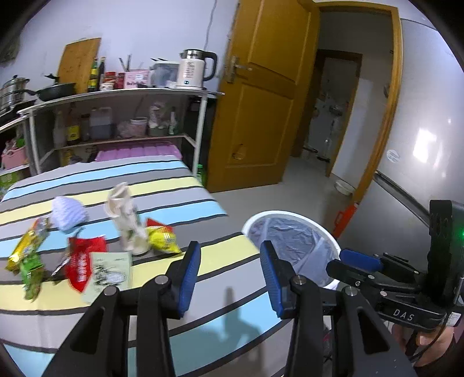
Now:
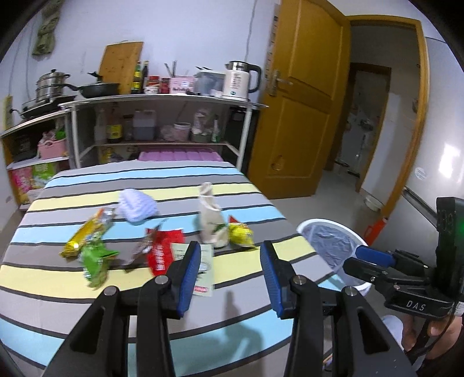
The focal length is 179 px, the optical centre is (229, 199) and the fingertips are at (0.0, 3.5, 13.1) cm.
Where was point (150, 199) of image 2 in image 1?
[78, 205]
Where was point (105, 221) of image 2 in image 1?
[39, 232]
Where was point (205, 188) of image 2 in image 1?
[118, 190]
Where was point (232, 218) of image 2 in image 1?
[151, 220]
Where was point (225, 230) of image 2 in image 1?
[138, 237]
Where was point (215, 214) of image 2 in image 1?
[118, 220]
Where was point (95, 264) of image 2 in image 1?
[26, 277]
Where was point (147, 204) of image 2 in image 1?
[73, 211]
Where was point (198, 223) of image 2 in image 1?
[117, 229]
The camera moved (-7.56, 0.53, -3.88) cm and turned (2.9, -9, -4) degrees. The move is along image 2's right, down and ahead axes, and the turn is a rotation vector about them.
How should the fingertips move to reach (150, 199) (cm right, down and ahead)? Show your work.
In image 1: (78, 205)
Lens distortion: too large to triangulate
Estimated depth ≈ 28.8 cm
Right of the camera ≈ -13.7 cm
Down from the camera ≈ 0.0 cm
Offset = (right, down, depth) − fingertips = (-13.7, 0.0, 28.8) − (0.0, 3.5, 13.1) = (-13.7, -3.5, 15.7) cm
Is that point where the fingertips would close? no
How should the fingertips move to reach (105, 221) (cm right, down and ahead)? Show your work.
In image 1: (39, 232)
Lens distortion: too large to triangulate
Estimated depth ≈ 23.1 cm
Right of the camera ≈ -19.7 cm
Down from the camera ≈ 3.5 cm
Offset = (right, down, depth) − fingertips = (-19.7, 3.5, 23.1) − (0.0, 3.5, 13.1) = (-19.7, 0.0, 10.0) cm
Is that point where the fingertips would close? no
